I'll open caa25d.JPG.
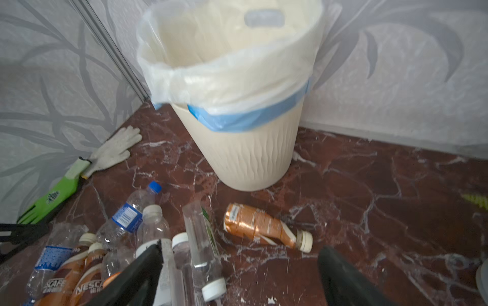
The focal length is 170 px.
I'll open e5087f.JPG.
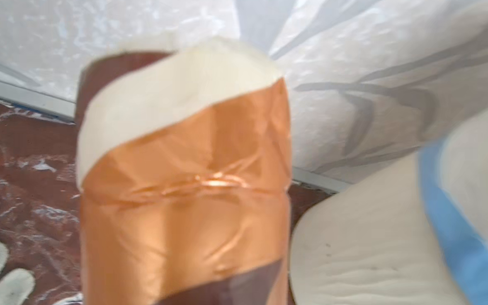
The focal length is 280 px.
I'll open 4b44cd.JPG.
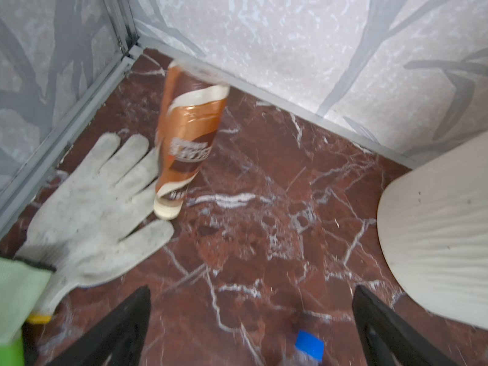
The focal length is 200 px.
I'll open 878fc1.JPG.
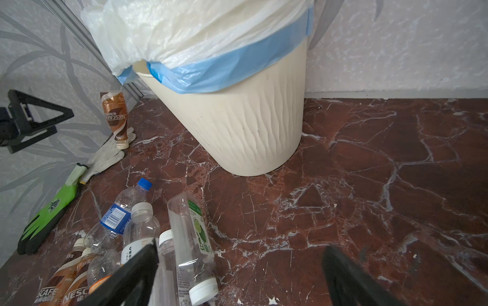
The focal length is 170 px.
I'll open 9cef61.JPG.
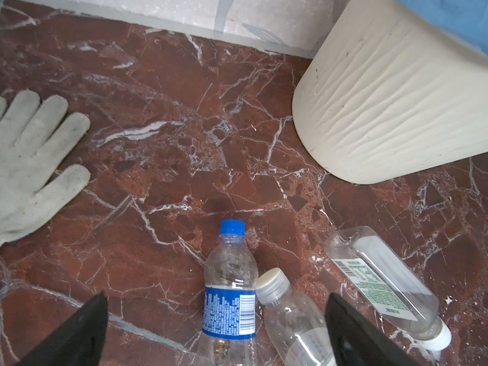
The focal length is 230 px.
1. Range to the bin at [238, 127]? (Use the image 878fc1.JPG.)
It's about 23.4 cm away.
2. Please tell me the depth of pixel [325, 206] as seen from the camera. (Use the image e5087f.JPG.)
Its depth is about 39.1 cm.
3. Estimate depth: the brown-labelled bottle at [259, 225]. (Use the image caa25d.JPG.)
The depth is 31.6 cm.
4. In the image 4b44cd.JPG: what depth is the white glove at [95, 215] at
Depth: 25.5 cm.
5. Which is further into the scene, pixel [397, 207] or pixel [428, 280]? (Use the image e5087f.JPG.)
Pixel [397, 207] sits farther back.
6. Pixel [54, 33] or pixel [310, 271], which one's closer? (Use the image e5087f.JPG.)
It looks like pixel [54, 33] is nearer.
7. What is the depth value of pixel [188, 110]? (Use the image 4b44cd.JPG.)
18.1 cm or so.
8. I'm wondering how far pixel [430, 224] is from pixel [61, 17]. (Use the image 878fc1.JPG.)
They're about 101.1 cm apart.
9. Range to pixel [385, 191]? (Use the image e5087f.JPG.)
30.1 cm or so.
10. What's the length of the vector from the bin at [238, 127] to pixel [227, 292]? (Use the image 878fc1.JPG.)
Straight line: 23.9 cm.
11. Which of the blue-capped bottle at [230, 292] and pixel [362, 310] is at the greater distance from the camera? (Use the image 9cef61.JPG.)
Pixel [362, 310] sits farther back.
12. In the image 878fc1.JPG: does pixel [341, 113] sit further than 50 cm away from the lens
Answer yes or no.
No.
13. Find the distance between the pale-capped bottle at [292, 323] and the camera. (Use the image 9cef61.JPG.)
That's 25.5 cm.
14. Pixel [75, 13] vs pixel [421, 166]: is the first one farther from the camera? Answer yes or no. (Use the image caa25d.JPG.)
Yes.
